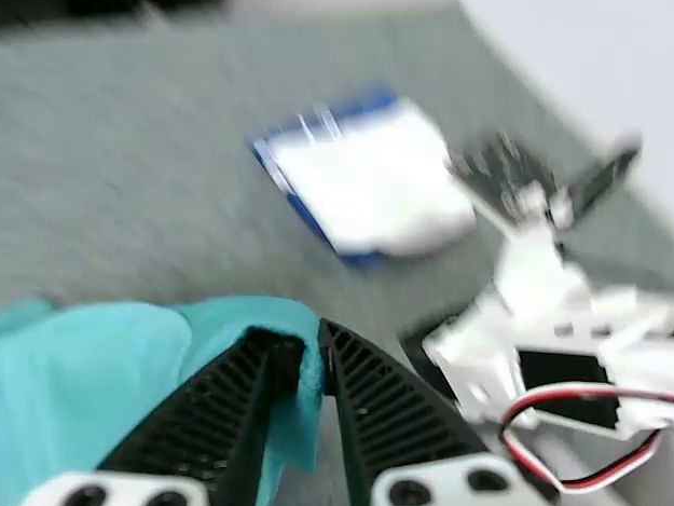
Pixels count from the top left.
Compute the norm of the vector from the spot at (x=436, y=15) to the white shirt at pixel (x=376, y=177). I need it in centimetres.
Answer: ~37.6 cm
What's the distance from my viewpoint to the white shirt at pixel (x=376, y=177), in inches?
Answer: ~18.0 in
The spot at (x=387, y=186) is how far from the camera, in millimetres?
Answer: ~453 mm
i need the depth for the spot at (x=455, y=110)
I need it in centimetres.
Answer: ~60.1 cm
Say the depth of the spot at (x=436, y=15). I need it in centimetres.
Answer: ~70.0 cm
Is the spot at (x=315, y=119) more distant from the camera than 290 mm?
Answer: yes
